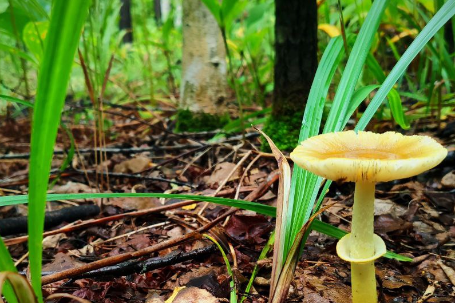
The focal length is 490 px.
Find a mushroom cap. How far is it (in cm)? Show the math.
Position in the image: (367, 156)
Edge pixels: (291, 156), (446, 152)
Size in pixels = √((446 − 291)² + (156 − 152)²) = 155 px
True size ≈ 7.5 cm
Depth = focal length × true size ÷ size in pixels = 490 × 7.5 ÷ 155 = 23.7 cm
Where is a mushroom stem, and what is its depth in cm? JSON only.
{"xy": [364, 271], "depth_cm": 25.3}
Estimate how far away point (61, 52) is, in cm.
19.1
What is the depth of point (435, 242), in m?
0.372
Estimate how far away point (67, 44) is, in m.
0.190
